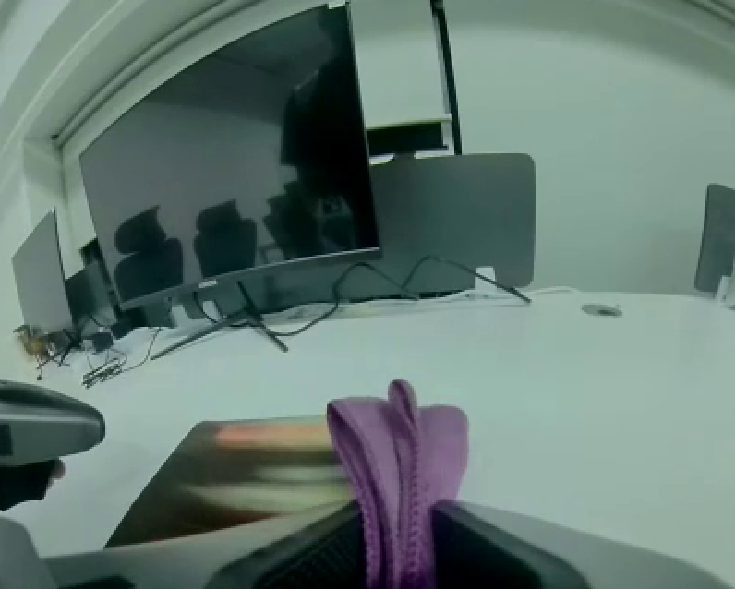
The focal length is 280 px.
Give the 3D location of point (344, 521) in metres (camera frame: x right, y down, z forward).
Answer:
(-0.010, 0.071, 0.071)

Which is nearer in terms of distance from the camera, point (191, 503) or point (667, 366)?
point (191, 503)

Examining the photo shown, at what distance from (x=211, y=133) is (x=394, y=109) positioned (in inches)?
19.96

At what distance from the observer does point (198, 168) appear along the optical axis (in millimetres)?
410

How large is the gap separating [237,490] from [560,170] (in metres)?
0.902

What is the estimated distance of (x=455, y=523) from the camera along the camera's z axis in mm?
68

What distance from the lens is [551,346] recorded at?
281mm

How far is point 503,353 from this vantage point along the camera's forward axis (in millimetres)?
286

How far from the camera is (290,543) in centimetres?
5.6

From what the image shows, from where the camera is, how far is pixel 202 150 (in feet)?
1.310

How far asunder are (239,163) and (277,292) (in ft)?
0.912

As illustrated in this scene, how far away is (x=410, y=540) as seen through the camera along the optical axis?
7.1 centimetres

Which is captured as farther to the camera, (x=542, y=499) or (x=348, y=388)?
(x=348, y=388)

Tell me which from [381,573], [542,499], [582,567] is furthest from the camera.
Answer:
[542,499]

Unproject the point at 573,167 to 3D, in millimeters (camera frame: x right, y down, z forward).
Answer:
(527, -370, 625)

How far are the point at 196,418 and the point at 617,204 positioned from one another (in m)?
1.017

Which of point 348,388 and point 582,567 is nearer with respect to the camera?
point 582,567

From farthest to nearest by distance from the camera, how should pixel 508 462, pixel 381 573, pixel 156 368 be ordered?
pixel 156 368 > pixel 508 462 > pixel 381 573

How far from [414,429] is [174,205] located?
52.6cm

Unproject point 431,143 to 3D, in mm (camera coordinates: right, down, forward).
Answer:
(160, -415, 729)

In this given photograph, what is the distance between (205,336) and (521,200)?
648mm

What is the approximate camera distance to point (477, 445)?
6.48 inches

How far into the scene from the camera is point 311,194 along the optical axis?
38.3 centimetres
